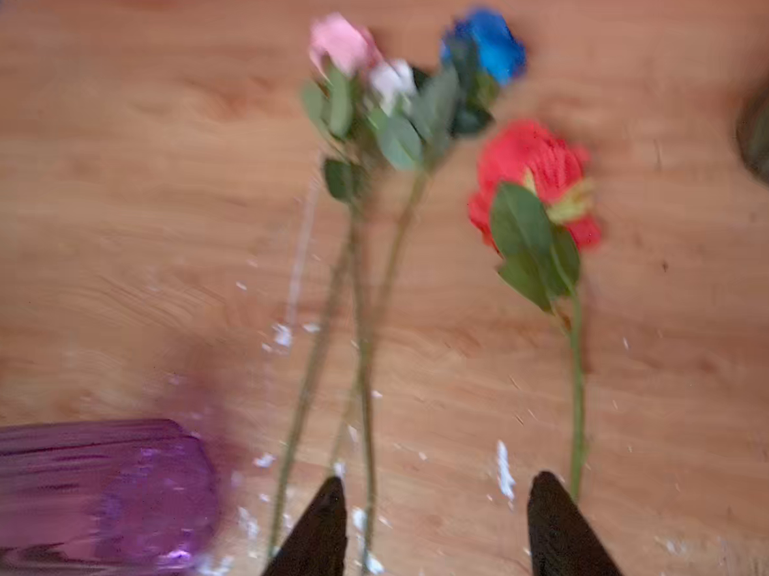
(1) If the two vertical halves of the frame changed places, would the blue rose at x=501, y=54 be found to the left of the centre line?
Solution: yes
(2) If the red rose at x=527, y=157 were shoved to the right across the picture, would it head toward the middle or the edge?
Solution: the edge
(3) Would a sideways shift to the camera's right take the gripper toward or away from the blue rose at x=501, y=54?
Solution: toward
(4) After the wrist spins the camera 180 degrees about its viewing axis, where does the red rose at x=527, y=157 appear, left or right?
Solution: left
